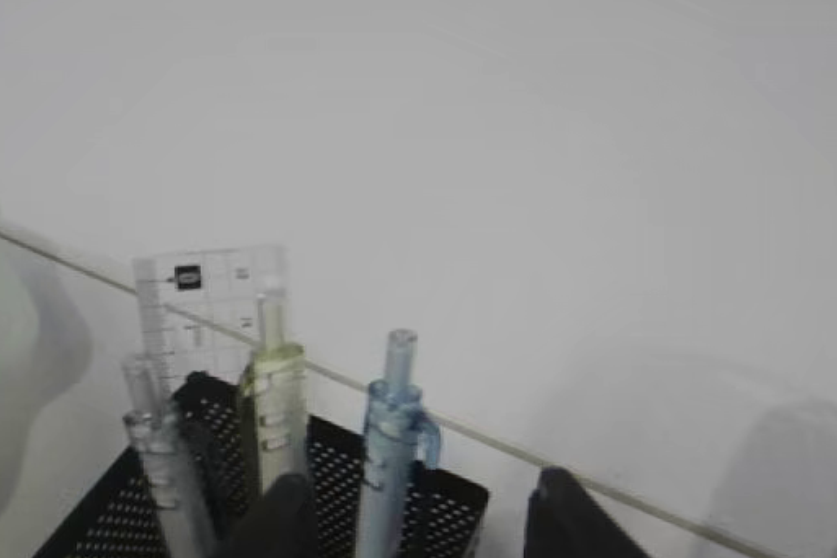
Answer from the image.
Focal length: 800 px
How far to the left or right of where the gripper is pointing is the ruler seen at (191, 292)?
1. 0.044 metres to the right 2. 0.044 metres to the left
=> 2
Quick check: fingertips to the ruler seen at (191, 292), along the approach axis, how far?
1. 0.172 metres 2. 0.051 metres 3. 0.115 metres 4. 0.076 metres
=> 2
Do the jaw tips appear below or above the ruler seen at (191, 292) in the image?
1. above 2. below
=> 2
